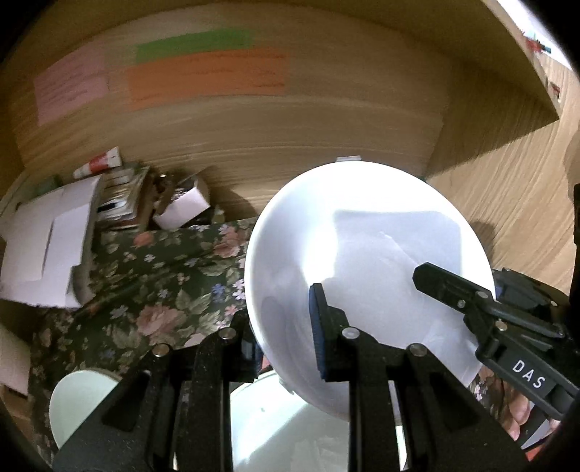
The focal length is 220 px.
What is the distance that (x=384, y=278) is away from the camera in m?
0.14

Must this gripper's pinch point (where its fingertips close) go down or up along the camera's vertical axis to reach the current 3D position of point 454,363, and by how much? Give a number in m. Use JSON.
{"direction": "down", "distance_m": 0.041}

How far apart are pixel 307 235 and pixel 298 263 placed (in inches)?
0.68

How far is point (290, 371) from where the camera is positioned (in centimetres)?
7.6

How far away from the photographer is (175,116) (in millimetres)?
229

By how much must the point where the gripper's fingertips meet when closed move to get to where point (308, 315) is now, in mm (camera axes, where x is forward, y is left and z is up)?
(-6, -11, -13)

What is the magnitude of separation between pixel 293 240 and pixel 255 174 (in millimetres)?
230

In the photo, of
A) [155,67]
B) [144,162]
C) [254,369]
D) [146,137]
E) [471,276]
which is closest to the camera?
[254,369]

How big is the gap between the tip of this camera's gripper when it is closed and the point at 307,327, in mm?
24

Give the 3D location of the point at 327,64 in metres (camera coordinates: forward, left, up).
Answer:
(0.226, -0.049, 0.221)

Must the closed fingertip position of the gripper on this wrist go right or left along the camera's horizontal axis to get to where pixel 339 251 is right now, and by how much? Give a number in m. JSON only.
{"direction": "right", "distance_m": 0.033}

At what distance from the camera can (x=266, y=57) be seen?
20.5 centimetres

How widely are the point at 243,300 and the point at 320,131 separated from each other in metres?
0.26

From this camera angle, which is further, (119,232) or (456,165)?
(456,165)

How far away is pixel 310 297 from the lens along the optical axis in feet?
0.37

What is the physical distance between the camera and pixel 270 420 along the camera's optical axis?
161mm

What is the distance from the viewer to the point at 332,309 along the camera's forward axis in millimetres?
94

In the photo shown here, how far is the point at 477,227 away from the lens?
0.29 meters

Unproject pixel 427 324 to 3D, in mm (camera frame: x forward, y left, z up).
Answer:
(119, -92, -60)

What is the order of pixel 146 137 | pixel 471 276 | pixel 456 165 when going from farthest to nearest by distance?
1. pixel 456 165
2. pixel 146 137
3. pixel 471 276

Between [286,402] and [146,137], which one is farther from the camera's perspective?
[146,137]

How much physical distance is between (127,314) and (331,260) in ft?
0.87

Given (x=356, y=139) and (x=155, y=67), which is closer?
(x=155, y=67)

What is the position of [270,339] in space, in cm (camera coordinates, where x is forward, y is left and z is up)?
(8.0, 0.7, -4.1)

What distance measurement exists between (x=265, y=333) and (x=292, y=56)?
0.949 ft

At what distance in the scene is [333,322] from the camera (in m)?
0.08

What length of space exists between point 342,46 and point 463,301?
12.02 inches
